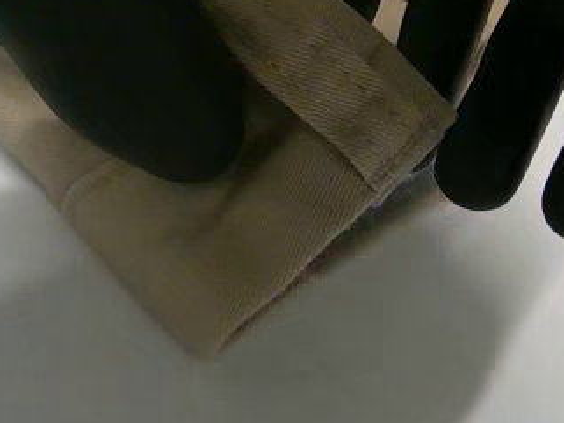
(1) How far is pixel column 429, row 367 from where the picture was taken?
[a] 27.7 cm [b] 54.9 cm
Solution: [a]
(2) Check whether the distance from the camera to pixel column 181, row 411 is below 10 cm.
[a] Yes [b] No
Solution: [b]
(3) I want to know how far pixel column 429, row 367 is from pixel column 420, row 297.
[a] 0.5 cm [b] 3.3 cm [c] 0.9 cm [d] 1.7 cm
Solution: [b]
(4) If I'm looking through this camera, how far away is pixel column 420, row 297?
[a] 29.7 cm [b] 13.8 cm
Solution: [a]
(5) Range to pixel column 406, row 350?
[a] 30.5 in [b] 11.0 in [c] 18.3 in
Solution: [b]
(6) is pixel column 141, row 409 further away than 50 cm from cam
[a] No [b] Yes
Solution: [a]
